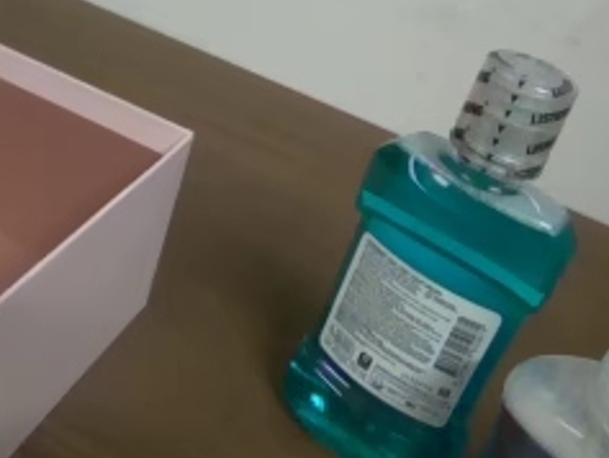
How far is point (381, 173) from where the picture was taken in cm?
29.5

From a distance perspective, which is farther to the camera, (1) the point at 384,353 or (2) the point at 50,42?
(2) the point at 50,42

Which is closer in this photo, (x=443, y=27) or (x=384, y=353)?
(x=384, y=353)

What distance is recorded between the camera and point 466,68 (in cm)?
60.1

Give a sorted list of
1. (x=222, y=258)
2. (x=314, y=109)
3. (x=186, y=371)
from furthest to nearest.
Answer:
1. (x=314, y=109)
2. (x=222, y=258)
3. (x=186, y=371)

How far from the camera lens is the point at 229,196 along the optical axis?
487 millimetres

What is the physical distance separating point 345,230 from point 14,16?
0.299 m

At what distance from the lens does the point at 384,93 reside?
0.629m

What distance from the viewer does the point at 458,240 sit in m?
0.284

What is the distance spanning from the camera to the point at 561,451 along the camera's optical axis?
0.241 metres

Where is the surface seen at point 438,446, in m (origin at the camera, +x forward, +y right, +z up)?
(0.330, 0.051, -0.083)

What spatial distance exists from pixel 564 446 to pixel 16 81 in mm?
255

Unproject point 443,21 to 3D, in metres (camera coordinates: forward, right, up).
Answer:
(0.591, 0.099, 0.149)

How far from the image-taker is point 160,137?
336 mm

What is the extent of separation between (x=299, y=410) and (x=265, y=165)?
0.702 ft

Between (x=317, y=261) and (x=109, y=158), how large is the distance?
0.149m

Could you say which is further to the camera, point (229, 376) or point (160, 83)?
point (160, 83)

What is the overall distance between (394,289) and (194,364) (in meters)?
0.108

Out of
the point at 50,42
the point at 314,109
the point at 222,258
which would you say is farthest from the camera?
the point at 314,109

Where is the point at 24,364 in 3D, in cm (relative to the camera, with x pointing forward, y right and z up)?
(26.6, -8.9, -4.2)

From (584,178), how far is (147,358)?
38.3 cm

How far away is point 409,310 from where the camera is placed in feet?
0.995

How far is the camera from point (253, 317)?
15.87 inches
